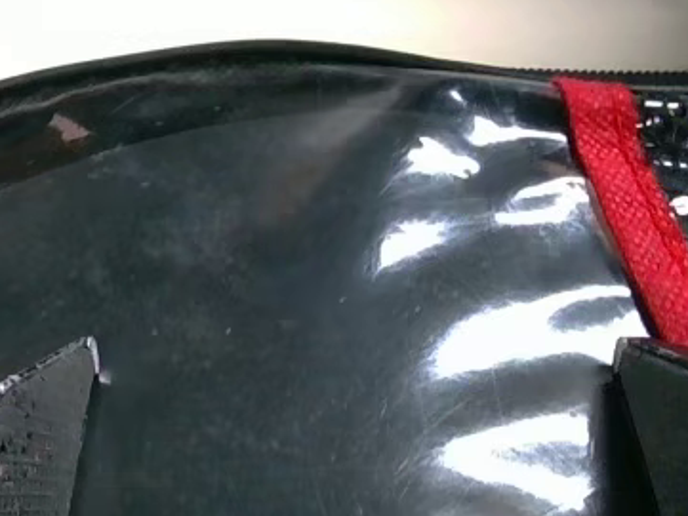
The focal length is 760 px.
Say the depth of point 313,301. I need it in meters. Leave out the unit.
0.111
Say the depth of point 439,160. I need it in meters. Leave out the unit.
0.122
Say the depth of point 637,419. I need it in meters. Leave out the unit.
0.098
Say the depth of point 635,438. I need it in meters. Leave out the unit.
0.100
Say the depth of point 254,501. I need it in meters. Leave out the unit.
0.093
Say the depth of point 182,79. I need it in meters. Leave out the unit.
0.134
